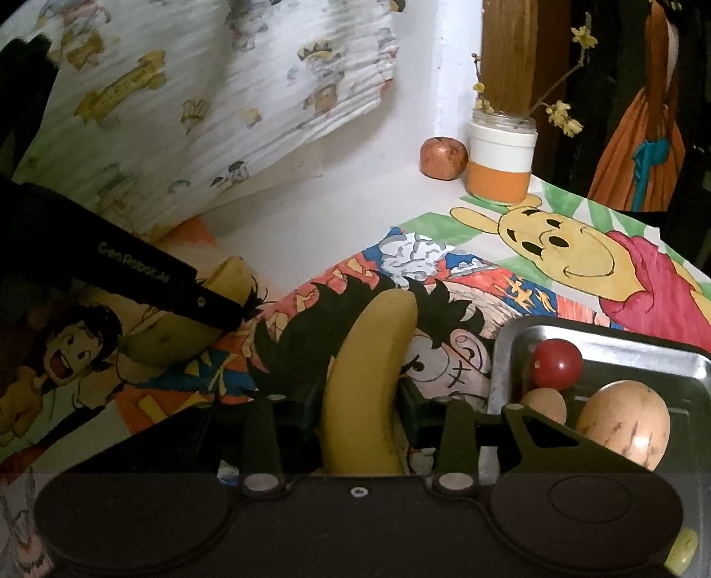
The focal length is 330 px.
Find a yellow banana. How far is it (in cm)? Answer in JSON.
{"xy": [359, 396], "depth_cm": 11.8}
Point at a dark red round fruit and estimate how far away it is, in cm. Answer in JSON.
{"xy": [556, 362], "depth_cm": 15.5}
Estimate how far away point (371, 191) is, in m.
0.381
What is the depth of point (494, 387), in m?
0.162
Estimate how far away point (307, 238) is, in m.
0.298
